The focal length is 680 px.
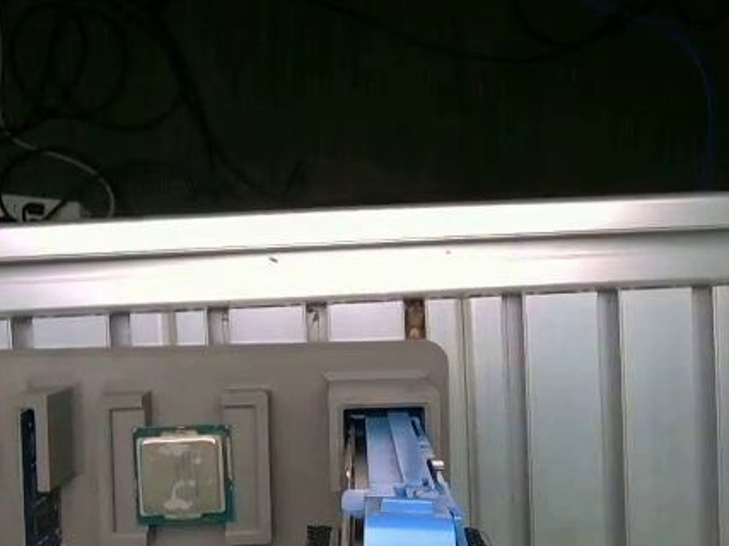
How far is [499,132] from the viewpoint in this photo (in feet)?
3.653

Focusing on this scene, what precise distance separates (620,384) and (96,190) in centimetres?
100.0

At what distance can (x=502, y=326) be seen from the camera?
0.909ft

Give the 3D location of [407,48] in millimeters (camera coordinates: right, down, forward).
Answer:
(69, -365, 1111)

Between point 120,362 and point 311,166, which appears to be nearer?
point 120,362

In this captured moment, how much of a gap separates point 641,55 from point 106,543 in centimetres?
113.2

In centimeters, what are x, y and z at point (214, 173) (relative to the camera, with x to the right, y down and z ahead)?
(-24.4, -16.1, 110.1)

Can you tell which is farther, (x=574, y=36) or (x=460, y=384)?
(x=574, y=36)

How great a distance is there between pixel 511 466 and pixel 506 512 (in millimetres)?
19

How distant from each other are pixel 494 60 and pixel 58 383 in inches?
39.20

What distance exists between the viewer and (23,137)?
1101 millimetres

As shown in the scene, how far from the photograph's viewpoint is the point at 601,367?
0.912 feet

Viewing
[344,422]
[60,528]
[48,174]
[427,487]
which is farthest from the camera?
[48,174]

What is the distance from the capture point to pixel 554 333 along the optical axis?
10.93 inches

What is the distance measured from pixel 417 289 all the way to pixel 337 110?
87.6cm

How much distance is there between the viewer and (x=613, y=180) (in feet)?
3.667

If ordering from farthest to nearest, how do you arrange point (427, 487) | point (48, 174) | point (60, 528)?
1. point (48, 174)
2. point (60, 528)
3. point (427, 487)

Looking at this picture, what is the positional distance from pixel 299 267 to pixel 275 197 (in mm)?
843

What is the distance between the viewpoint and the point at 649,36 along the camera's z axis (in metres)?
1.125

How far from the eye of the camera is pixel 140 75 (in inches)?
43.44

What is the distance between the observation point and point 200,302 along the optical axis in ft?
0.898

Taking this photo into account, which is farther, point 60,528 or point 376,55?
point 376,55

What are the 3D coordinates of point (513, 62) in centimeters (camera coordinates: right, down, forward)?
(24.3, -34.5, 111.6)
